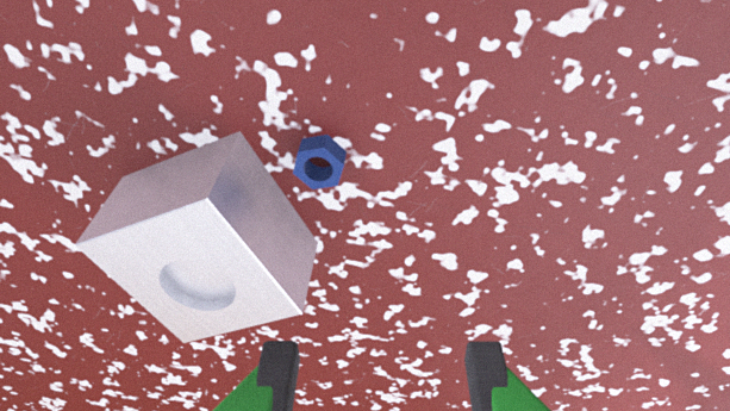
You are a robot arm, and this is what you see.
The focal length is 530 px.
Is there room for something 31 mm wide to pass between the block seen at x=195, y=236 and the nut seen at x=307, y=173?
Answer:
No.
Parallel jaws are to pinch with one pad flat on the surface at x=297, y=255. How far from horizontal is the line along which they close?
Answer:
Approx. 0 degrees.
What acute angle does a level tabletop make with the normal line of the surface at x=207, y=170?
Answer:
Approx. 0 degrees.
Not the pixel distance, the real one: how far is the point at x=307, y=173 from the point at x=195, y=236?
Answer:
Approx. 52 mm.
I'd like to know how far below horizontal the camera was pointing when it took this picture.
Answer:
Approx. 50 degrees.
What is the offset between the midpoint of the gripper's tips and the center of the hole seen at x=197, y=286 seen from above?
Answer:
Approx. 96 mm.
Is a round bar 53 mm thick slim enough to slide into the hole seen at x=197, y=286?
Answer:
No.
